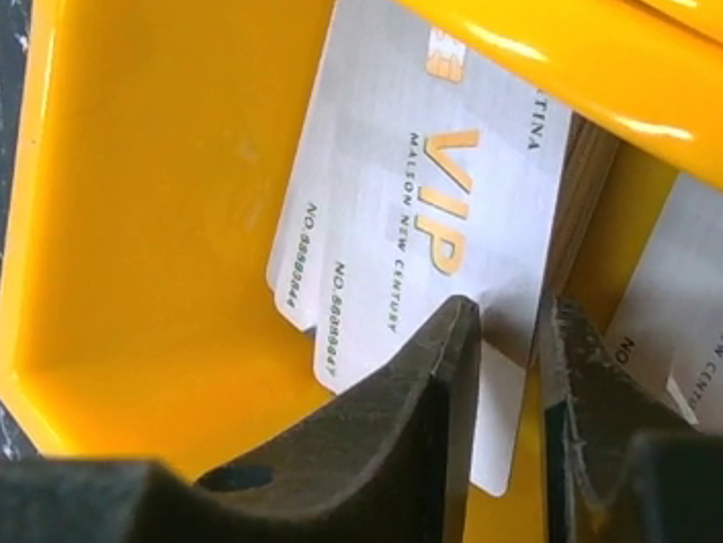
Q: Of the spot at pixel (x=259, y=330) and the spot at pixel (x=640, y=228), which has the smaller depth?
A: the spot at pixel (x=640, y=228)
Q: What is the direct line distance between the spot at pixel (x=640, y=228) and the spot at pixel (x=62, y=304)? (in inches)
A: about 4.1 inches
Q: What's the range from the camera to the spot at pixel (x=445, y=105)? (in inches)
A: about 5.8 inches
